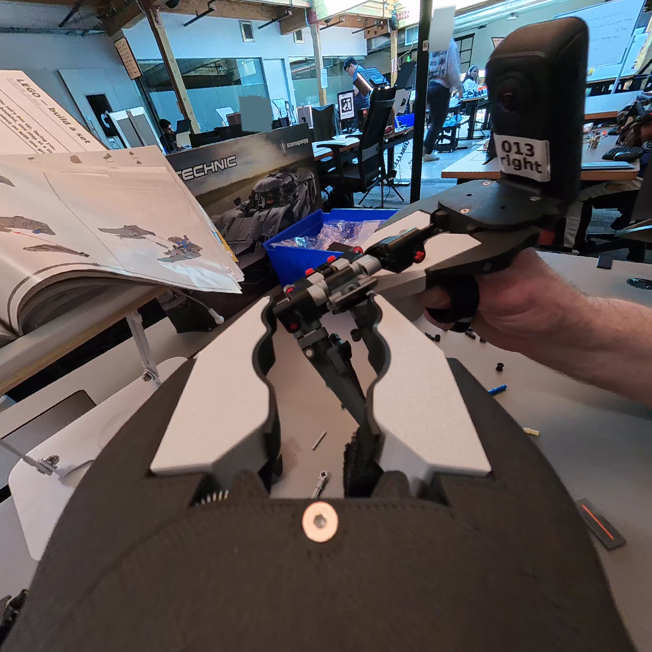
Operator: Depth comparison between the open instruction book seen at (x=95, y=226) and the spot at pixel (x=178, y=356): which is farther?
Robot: The spot at pixel (x=178, y=356).
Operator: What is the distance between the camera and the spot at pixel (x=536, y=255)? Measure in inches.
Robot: About 8.3 inches.
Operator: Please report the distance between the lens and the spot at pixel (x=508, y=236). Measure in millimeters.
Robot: About 174 millimeters.
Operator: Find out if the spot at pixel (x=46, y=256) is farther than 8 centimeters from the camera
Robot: Yes.
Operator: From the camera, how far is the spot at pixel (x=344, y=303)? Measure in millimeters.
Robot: About 135 millimeters.
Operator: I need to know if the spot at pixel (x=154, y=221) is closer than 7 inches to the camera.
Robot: No.
